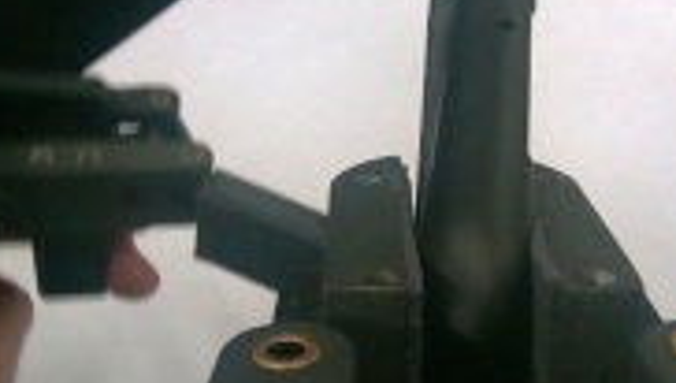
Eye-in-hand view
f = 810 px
Query: How much further from the lens than the surface at x=466, y=117 is the surface at x=611, y=1? I need it in inches. Roughly is fine. Reply in plain English.
Result: The depth offset of the surface at x=611, y=1 relative to the surface at x=466, y=117 is 10 inches.
Query: Check which of the surface at x=157, y=377 and the case located at x=477, y=172 is farther from the camera. Reply in plain English.
Result: Seen from the camera, of the surface at x=157, y=377 and the case located at x=477, y=172 the further one is the surface at x=157, y=377.
Query: Find the depth of the surface at x=354, y=265. I need it in inches. Roughly is fine. Reply in plain English.
Result: The z-distance from the camera to the surface at x=354, y=265 is 3 inches.
Query: Less than 7.3 inches from the camera: is that where the surface at x=414, y=265 is? Answer yes or no.
Result: Yes.
Query: What is the true 3D distance from the case located at x=477, y=172 to the surface at x=157, y=377? I need it in inches. Roughly is fine. Reply in plain English.
Result: Between the case located at x=477, y=172 and the surface at x=157, y=377, the distance is 10 inches.
